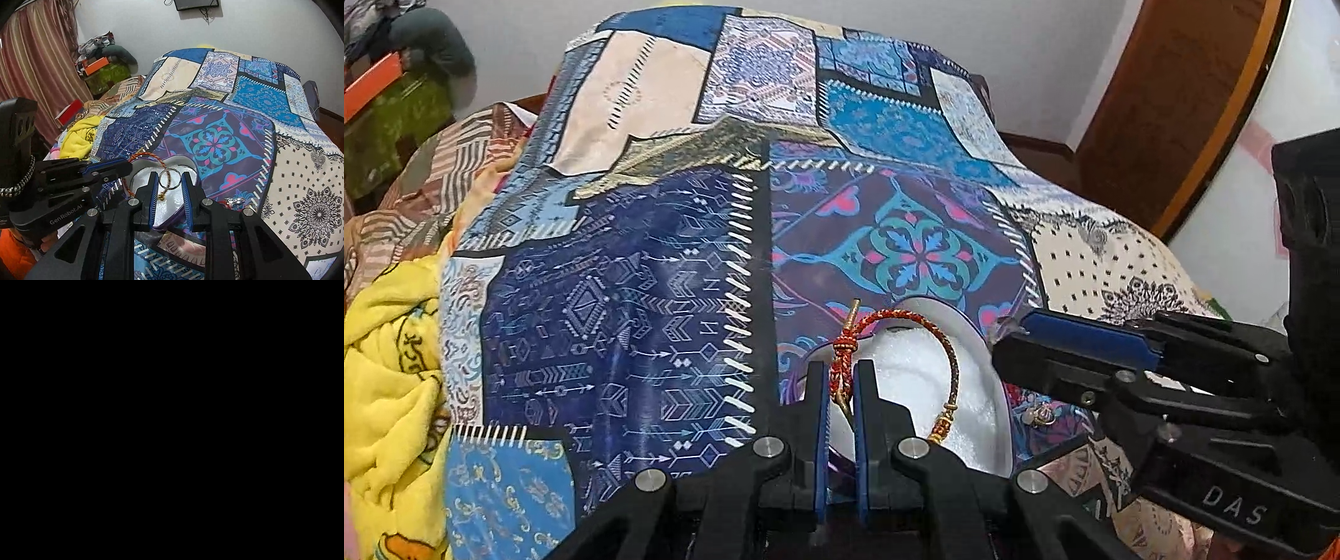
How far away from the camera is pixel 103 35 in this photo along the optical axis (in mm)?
1104

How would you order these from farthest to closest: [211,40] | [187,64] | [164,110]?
[211,40]
[187,64]
[164,110]

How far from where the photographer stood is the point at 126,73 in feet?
5.073

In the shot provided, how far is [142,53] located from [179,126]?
1.561 metres

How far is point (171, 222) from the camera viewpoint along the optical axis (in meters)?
0.137

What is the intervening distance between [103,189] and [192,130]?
0.630 ft

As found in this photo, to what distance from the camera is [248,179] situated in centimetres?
16.6

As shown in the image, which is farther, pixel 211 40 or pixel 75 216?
pixel 211 40

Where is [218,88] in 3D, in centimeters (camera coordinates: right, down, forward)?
(17.1, -19.2, 45.5)

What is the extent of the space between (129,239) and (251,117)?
0.270 meters

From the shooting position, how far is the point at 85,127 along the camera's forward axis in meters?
0.453

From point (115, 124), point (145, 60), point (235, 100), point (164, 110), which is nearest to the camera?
point (164, 110)

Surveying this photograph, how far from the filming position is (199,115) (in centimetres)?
25.8

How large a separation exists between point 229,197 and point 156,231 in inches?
4.17

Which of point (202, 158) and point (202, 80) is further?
point (202, 80)

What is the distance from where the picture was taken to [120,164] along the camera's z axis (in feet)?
0.468

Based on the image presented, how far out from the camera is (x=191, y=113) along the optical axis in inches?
10.51

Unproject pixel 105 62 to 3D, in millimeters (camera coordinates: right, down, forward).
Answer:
(-736, -869, 1189)

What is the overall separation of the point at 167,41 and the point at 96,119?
122.3 centimetres

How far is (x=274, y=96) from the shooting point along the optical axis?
382mm

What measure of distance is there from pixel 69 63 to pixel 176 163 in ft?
6.522

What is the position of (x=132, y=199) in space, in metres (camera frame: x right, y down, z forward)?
(-0.025, 0.038, 0.078)

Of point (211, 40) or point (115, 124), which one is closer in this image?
point (115, 124)
